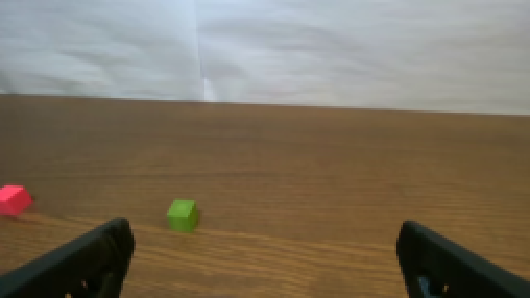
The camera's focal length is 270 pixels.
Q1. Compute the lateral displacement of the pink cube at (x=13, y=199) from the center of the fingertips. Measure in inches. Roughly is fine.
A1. 13 in to the left

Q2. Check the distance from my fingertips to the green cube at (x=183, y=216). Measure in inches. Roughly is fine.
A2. 9 in

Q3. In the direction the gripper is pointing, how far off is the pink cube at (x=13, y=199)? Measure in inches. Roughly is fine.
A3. 8 in

